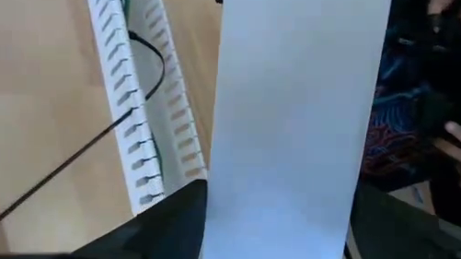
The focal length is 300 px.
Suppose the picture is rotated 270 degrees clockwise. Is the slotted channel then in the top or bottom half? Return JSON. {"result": "bottom"}
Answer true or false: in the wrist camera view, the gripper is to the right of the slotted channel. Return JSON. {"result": "true"}
